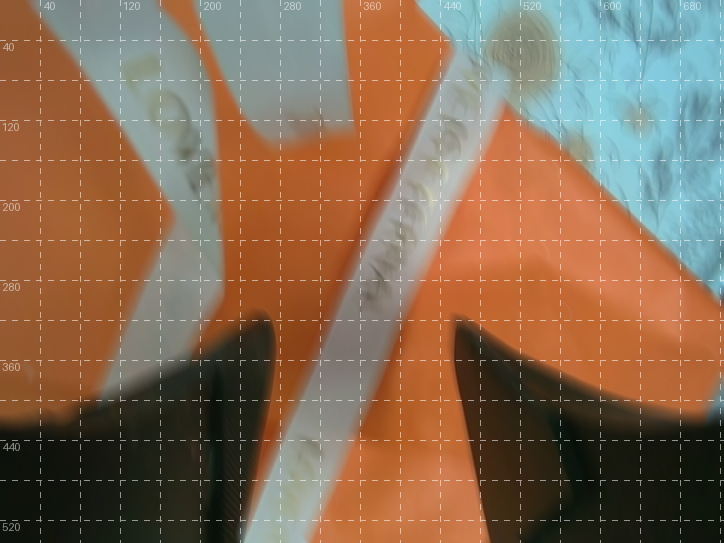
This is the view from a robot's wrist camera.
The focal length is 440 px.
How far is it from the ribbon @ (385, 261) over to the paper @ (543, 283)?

6.6 cm

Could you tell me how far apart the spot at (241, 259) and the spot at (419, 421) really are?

9.1 cm

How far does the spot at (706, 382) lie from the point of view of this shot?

18.9 cm

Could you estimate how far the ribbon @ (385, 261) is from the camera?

16.4 cm

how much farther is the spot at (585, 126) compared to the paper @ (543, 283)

3.9 cm

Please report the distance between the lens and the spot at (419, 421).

17.0 cm

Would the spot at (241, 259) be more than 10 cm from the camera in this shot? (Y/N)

Y

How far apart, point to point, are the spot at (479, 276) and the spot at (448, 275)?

1.3 cm

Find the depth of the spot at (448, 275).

16.9 cm

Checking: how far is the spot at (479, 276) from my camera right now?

17.2 cm

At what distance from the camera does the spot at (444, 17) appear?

19.7 cm

